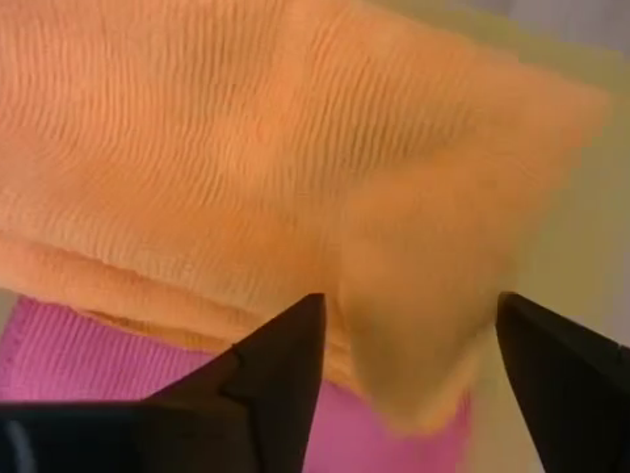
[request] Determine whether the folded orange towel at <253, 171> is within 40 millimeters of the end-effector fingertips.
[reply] no
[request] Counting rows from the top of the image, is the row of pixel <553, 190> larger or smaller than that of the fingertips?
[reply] smaller
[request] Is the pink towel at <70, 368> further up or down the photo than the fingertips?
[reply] down
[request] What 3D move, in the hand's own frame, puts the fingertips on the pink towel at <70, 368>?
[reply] left by 109 millimeters / down by 30 millimeters / forward by 17 millimeters
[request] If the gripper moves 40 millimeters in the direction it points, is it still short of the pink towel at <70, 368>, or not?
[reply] no
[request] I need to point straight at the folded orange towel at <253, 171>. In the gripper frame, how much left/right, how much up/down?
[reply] left by 48 millimeters / up by 31 millimeters
